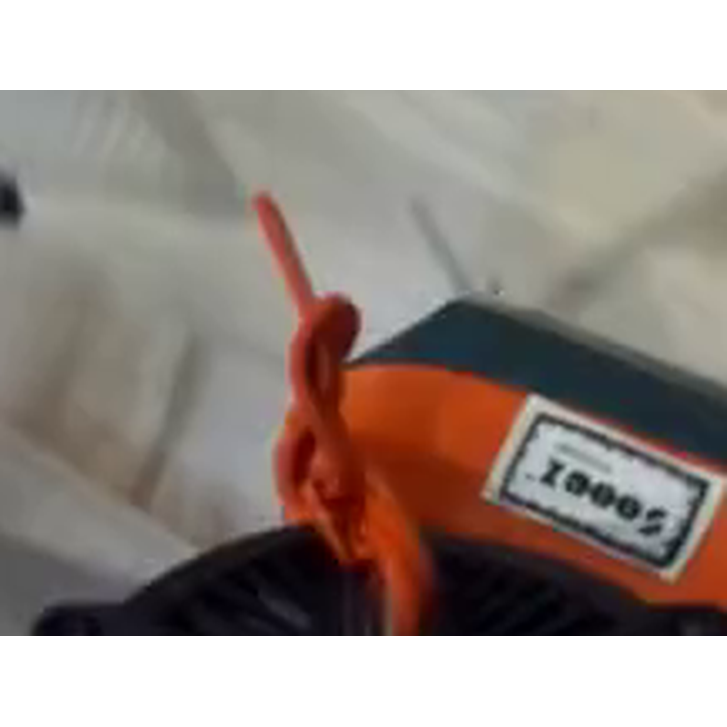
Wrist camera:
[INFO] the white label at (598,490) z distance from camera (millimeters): 206
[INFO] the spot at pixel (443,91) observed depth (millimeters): 259
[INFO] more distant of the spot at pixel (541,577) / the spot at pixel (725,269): spot at pixel (725,269)
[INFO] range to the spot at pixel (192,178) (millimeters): 282
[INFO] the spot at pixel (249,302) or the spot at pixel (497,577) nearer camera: spot at pixel (497,577)
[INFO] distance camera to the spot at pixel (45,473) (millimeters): 300
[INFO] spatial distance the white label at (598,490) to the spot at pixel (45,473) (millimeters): 151
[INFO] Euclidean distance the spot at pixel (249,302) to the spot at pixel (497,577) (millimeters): 122
